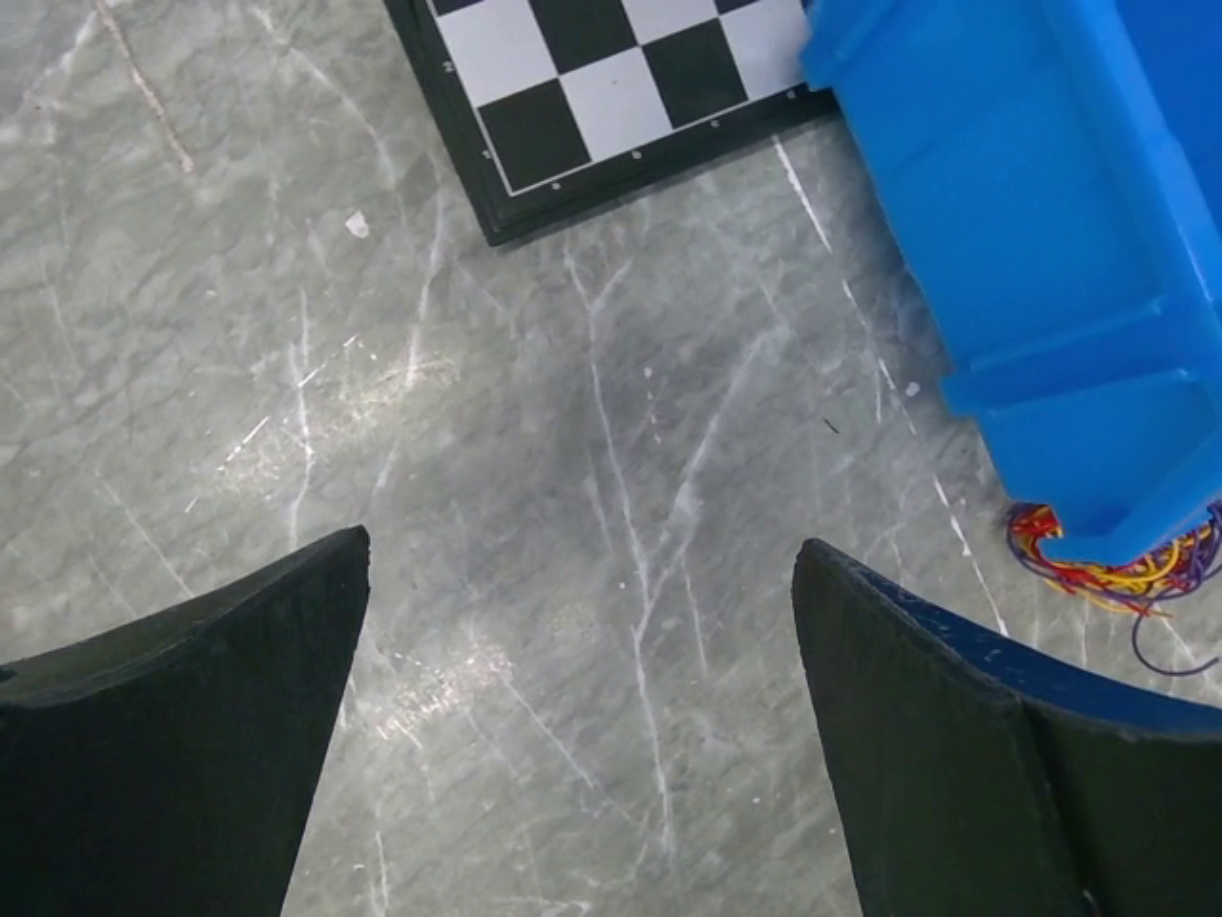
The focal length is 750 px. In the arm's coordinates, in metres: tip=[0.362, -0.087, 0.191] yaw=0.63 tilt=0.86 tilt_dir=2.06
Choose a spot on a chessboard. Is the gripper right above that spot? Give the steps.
Chessboard: pixel (566, 104)
Where the gripper would land: (531, 488)
Gap right in the image ≈ 0.012 m
Gap up in the image ≈ 0.155 m
Image right, in the arm's axes = (cos(yaw), sin(yaw)) = (cos(0.63), sin(0.63)) = (0.808, 0.589)
Image up, in the arm's axes = (-sin(yaw), cos(yaw)) = (-0.589, 0.808)
Move = gap right × image right + gap up × image up = 0.012 × (0.808, 0.589) + 0.155 × (-0.589, 0.808) = (-0.082, 0.132) m
New position = tip + move = (0.362, -0.087) + (-0.082, 0.132) = (0.280, 0.045) m
Length of the move = √((-0.082)² + 0.132²) = 0.155 m
Lined up (within 0.02 m)? 0.155 ≥ 0.02, so no
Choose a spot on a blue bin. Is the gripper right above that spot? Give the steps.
Blue bin: pixel (1037, 134)
Where the gripper would land: (531, 488)
Gap right in the image ≈ 0.135 m
Gap up in the image ≈ 0.111 m
Image right, in the arm's axes = (cos(yaw), sin(yaw)) = (cos(0.63), sin(0.63)) = (0.808, 0.589)
Image up, in the arm's axes = (-sin(yaw), cos(yaw)) = (-0.589, 0.808)
Move = gap right × image right + gap up × image up = 0.135 × (0.808, 0.589) + 0.111 × (-0.589, 0.808) = (0.044, 0.169) m
New position = tip + move = (0.362, -0.087) + (0.044, 0.169) = (0.406, 0.082) m
Length of the move = √(0.044² + 0.169²) = 0.175 m
Lined up (within 0.02 m)? 0.175 ≥ 0.02, so no
